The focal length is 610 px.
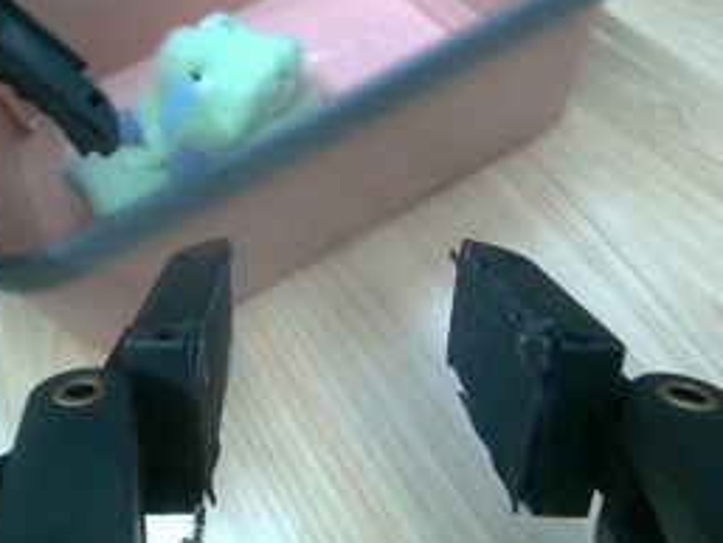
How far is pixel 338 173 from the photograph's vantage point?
21.8 centimetres

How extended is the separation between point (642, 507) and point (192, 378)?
5.3 centimetres

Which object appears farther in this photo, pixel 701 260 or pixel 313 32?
pixel 313 32

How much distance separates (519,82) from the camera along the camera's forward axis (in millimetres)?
239

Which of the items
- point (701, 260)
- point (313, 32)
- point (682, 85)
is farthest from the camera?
point (313, 32)

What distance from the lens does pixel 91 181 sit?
256mm

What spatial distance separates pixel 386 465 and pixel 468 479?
0.090 ft

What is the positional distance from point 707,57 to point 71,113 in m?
0.283

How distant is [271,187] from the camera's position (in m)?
0.203

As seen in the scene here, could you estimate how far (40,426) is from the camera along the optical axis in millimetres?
61

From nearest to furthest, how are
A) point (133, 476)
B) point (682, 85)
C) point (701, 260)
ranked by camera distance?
point (133, 476) < point (701, 260) < point (682, 85)

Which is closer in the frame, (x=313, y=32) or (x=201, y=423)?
(x=201, y=423)

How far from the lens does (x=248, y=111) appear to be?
0.801ft

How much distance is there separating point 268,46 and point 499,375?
20.7 cm

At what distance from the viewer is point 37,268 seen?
0.167 meters

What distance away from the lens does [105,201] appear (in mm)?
250

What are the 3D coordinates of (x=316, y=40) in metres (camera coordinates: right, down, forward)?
(-0.025, -0.127, 0.333)

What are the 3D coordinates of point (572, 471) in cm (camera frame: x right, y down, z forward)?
(2.6, 2.5, 8.1)

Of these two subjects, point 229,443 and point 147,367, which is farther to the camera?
point 229,443

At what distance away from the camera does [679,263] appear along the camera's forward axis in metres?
0.247

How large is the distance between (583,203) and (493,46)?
3.48 inches

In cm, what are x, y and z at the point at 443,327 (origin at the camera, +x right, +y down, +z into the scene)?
(3.0, 2.2, 24.1)

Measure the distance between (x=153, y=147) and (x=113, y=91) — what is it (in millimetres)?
110
